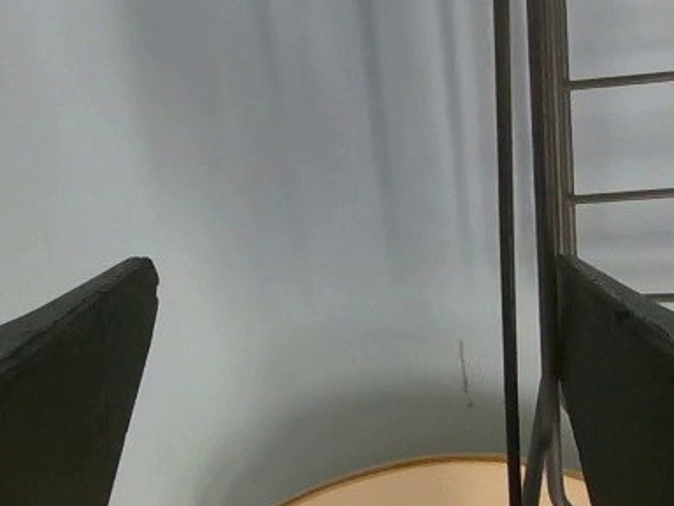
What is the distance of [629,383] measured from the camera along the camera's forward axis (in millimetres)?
104

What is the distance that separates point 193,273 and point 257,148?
0.052 m

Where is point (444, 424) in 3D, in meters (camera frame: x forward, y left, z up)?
(0.242, -0.037, -0.059)

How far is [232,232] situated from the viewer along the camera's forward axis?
0.230 metres

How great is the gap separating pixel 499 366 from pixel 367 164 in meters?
0.080

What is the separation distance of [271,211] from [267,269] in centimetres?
2.1

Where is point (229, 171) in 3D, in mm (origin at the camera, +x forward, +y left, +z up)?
(222, 35, 27)

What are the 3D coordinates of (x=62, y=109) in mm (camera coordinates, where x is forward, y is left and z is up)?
(226, 91, 48)

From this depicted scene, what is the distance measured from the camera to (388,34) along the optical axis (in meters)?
0.195

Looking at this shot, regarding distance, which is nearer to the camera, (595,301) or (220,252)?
(595,301)

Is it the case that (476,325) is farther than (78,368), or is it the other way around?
(476,325)

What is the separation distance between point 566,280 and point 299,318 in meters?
0.120

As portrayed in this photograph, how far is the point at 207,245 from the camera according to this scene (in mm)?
234

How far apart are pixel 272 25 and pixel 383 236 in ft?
0.242

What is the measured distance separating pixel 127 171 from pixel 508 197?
4.92 inches

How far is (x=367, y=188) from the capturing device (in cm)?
21.5

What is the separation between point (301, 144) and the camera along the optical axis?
214mm

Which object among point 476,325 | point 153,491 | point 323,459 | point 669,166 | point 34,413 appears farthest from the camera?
point 153,491

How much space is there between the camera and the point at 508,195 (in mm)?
206

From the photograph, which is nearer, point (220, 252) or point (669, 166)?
point (669, 166)

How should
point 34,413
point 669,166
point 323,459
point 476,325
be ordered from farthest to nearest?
point 323,459
point 476,325
point 669,166
point 34,413

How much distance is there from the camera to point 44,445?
102 mm

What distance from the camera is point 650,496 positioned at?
0.098 m
